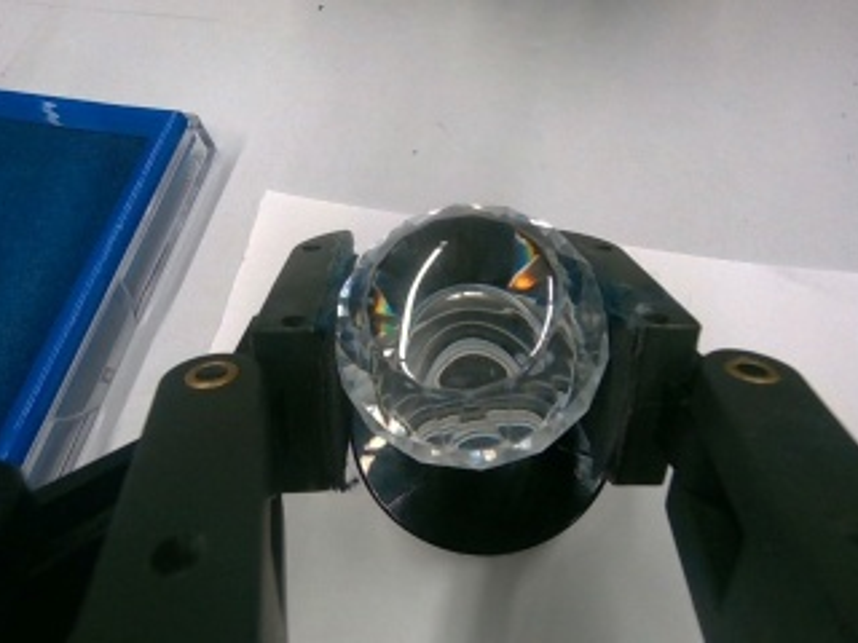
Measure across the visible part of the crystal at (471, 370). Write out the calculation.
Physical span ≈ 4.4 cm
Opposite edges: (471, 207), (471, 470)
Apparent span = 470 - 207 = 263 px
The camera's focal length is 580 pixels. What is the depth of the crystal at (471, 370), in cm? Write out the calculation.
Distance from the camera = focal length · physical span / apparent span = 580 · 4.4 / 263 = 9.7 cm
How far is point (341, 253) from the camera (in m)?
0.11
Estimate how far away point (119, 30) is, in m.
0.19
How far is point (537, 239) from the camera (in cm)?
9.8
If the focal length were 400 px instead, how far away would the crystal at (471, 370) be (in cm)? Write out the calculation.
Distance from the camera = focal length · physical span / apparent span = 400 · 4.4 / 263 = 6.7 cm
